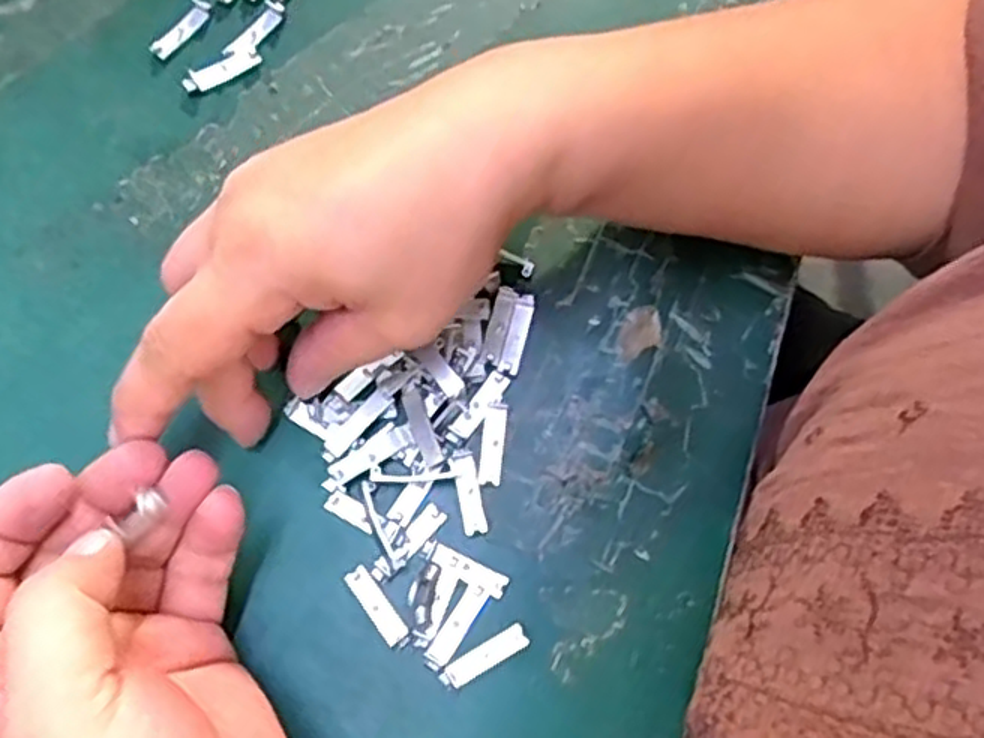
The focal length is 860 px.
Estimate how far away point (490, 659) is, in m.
0.26
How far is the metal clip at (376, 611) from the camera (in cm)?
26.8
